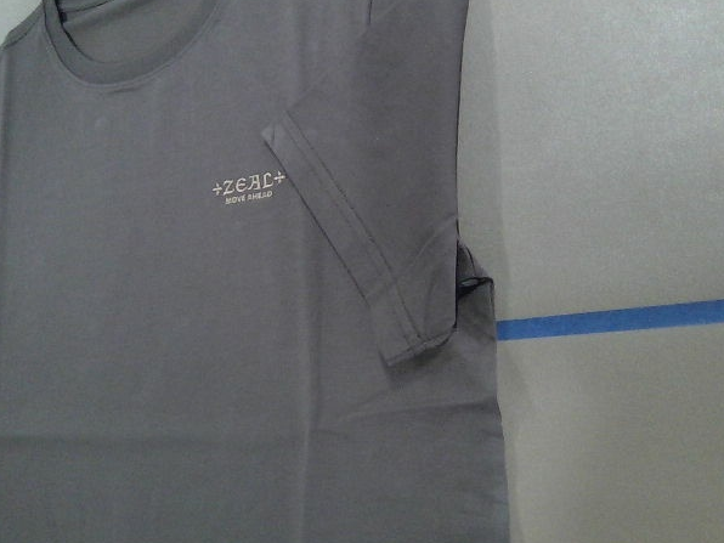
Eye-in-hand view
Input: What's nearer the camera in this picture, point (16, 215) or point (612, 241)?
Output: Point (612, 241)
Input: Point (83, 64) to point (312, 89), how far? Give it in m.
Output: About 0.219 m
Input: i need the depth for point (304, 185)
Give it in m.
Output: About 0.338 m
Input: In terms of distance to the camera, which is greater: point (83, 64) or point (171, 339)?
Output: Point (83, 64)
Input: Compare the depth of point (11, 400) and point (312, 89); which is closer to the camera?
Output: Point (312, 89)
